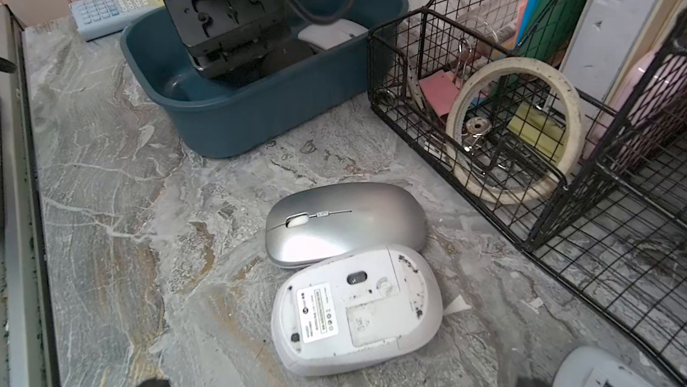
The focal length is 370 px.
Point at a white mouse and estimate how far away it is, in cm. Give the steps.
Position in the image: (357, 309)
Edges: (272, 336), (437, 284)
Size in pixels = √((437 - 272)² + (336 - 284)²) = 173 px
Actual size ≈ 9.7 cm
Depth = focal length · actual size / size in pixels = 370 · 9.7 / 173 = 20.7 cm
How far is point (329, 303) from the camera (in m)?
0.21
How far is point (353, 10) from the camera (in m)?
0.44
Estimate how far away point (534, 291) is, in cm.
24.2
